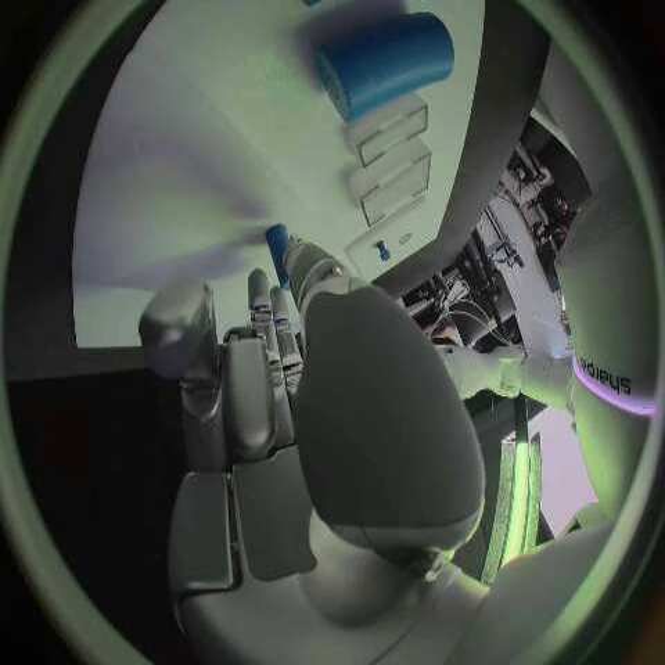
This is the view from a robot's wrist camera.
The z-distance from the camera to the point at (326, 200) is 5.5 inches.
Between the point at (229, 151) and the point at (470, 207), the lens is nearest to the point at (229, 151).
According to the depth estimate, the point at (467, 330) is 50.7 inches from the camera.
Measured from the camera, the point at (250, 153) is 3.1 inches away.
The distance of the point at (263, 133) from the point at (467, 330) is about 66.6 inches.
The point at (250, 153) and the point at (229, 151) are 0.5 inches apart.
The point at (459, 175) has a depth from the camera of 6.8 inches.
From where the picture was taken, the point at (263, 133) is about 2.9 inches away.
